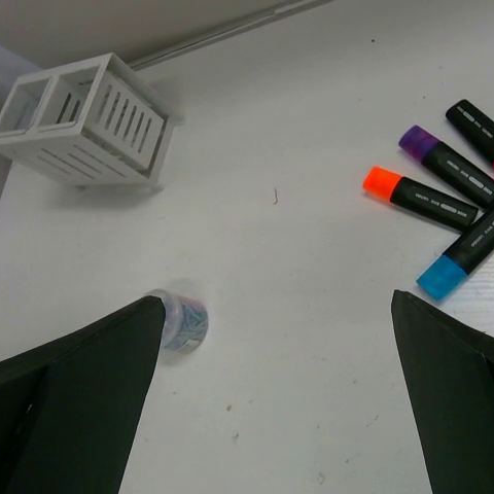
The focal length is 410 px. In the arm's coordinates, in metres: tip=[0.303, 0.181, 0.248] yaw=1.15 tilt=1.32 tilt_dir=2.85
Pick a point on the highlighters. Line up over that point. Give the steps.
Highlighters: pixel (456, 262)
Where the gripper would land: (406, 373)
Gap right in the picture ≈ 0.054 m
Gap up in the picture ≈ 0.081 m
Picture right, in the arm's axes = (cos(yaw), sin(yaw)) = (cos(1.15), sin(1.15)) = (0.408, 0.913)
Picture up, in the arm's axes = (-sin(yaw), cos(yaw)) = (-0.913, 0.408)
Move = gap right × picture right + gap up × picture up = 0.054 × (0.408, 0.913) + 0.081 × (-0.913, 0.408) = (-0.052, 0.082) m
New position = tip + move = (0.303, 0.181) + (-0.052, 0.082) = (0.251, 0.263) m
Distance to move = √((-0.052)² + 0.082²) = 0.097 m
Lined up before moving (within 0.02 m)? 0.097 ≥ 0.02, so no
